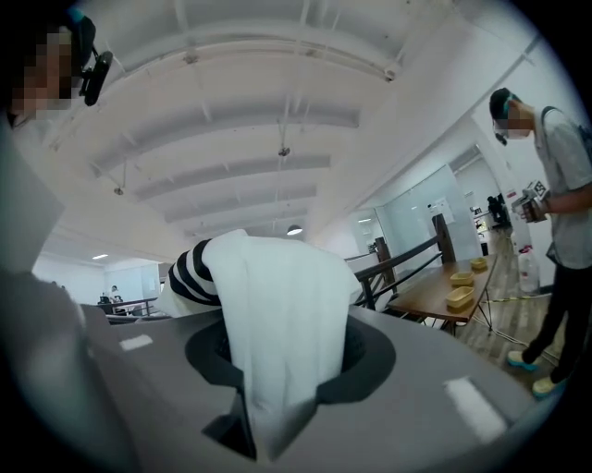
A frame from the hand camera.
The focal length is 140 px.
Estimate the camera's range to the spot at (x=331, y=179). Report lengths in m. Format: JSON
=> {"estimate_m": 3.95}
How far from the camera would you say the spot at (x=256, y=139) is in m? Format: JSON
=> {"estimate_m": 2.44}
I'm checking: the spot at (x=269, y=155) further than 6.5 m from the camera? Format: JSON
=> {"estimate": false}
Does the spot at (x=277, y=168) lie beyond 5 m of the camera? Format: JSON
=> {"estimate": false}
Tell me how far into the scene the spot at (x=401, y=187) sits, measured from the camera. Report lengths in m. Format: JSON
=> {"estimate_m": 3.10}
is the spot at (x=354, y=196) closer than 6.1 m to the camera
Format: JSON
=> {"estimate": true}
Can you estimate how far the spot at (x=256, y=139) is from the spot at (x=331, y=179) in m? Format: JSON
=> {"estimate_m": 2.40}
